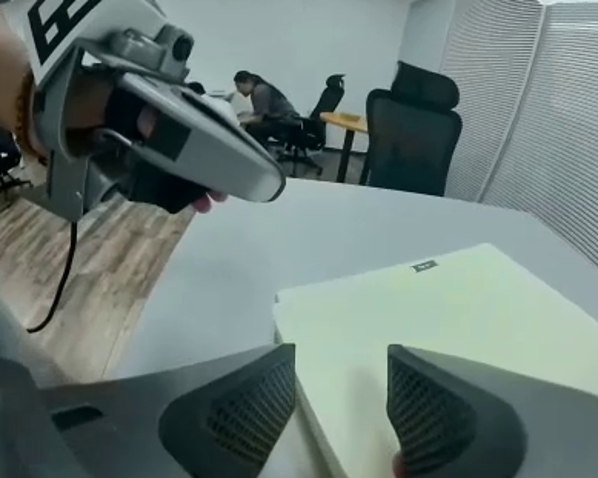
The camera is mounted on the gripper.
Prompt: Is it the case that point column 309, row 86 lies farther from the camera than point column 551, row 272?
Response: yep

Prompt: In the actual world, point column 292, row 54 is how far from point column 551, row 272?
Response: approx 3.42 meters

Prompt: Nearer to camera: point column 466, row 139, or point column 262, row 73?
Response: I'd say point column 466, row 139.

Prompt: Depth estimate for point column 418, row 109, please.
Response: Looks like 0.84 meters.

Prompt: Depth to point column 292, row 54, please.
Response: 2.59 meters.

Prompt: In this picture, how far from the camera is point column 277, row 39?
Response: It's roughly 2.47 meters from the lens.

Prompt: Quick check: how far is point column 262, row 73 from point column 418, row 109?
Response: I get 2.68 meters.

